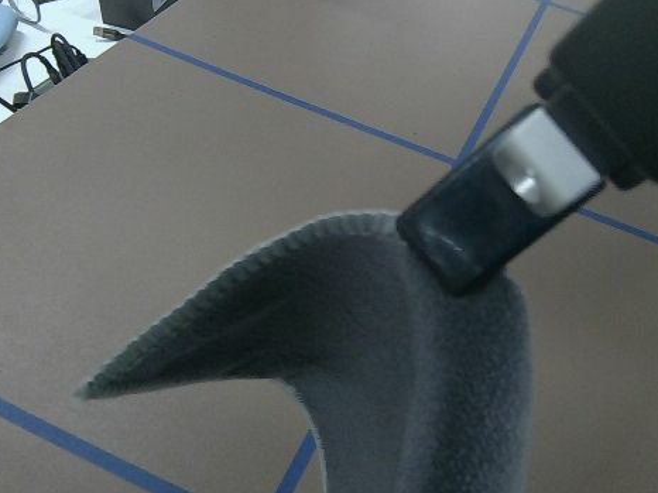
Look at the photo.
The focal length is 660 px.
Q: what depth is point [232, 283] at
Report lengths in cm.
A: 16.5 centimetres
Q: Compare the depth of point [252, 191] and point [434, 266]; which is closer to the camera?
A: point [434, 266]
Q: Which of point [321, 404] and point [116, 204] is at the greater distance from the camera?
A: point [116, 204]
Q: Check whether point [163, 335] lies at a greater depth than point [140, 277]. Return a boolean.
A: false
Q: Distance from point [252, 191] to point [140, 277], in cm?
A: 13.0 centimetres
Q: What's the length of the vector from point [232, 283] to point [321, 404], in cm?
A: 6.3 centimetres
